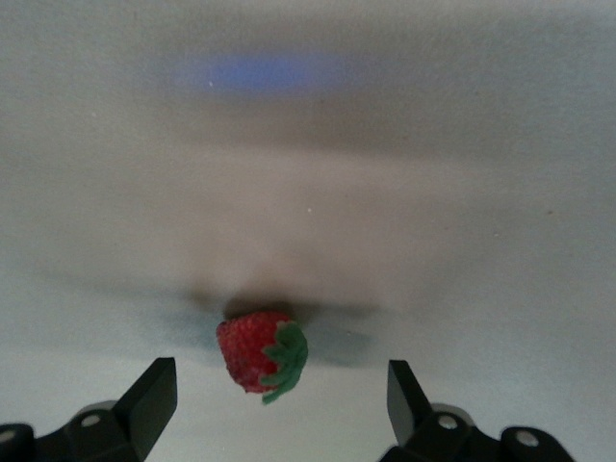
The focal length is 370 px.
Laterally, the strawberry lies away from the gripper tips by 6 mm to the left.
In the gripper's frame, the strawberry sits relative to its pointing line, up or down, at 23 mm up.
